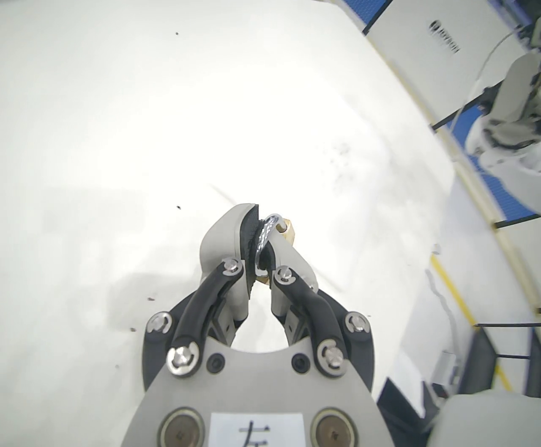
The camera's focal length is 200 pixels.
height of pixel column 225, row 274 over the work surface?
~0.102 meters
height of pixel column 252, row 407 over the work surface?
~0.130 meters
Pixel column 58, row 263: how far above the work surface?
~0.000 meters
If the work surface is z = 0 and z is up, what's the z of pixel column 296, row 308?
~0.115 meters
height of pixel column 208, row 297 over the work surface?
~0.105 meters
